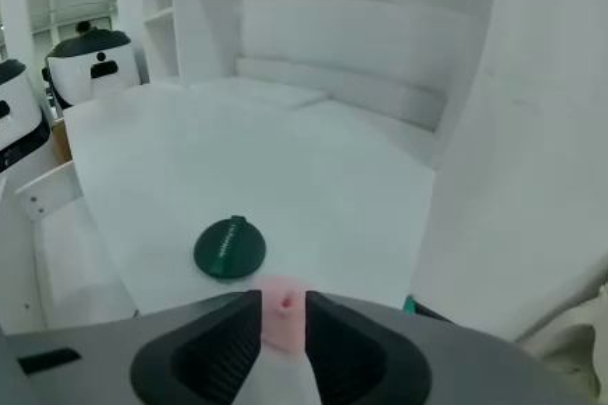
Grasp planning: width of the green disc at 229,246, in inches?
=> 2.1 inches
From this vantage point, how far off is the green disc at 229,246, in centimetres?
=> 15.0 centimetres
